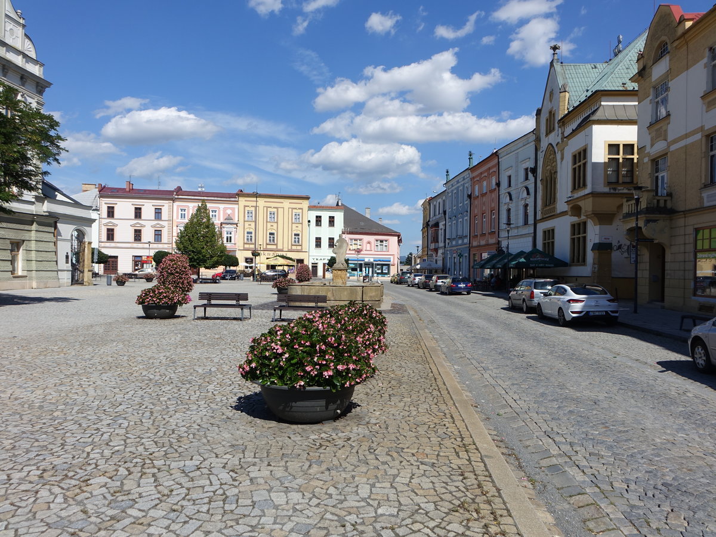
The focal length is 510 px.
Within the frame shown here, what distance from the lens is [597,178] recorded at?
27.9m

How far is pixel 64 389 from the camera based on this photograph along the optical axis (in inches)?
272

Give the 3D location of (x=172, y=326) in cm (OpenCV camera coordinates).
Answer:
(-533, 166, 1465)

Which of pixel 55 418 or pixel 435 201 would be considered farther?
pixel 435 201

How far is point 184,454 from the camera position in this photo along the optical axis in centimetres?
455

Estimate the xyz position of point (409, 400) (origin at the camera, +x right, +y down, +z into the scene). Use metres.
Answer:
(0.68, 1.75, 6.73)

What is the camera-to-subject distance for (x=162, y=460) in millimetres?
4426

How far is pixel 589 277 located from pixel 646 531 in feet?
92.7

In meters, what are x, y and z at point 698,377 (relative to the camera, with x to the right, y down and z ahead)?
(5.97, 1.92, 8.92)

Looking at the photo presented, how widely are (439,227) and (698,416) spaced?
66.2 meters

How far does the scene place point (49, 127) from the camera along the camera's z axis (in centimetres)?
2084

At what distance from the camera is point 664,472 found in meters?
4.59

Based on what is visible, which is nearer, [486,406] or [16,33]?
[486,406]

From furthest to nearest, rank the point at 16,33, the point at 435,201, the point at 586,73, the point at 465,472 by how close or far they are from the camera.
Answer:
the point at 435,201 > the point at 586,73 > the point at 16,33 > the point at 465,472

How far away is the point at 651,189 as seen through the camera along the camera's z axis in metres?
22.0

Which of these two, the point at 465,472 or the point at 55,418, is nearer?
the point at 465,472

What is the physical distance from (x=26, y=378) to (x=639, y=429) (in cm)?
832

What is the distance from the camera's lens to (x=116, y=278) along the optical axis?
1608 inches

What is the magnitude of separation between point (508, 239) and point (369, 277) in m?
32.8

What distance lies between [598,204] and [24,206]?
32.6 meters

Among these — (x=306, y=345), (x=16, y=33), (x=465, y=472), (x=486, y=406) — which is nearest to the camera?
(x=465, y=472)

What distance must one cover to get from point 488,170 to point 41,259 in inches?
1530

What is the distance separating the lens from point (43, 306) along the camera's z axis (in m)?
20.4
